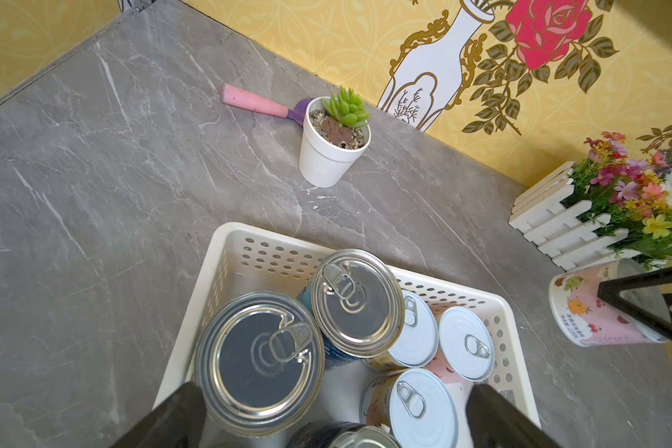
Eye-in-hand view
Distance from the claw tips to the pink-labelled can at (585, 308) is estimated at 30.9 centimeters.
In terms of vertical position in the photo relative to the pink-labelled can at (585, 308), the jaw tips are further down.
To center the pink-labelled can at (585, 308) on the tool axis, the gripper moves 25.2 centimeters to the right and 9.1 centimeters down.
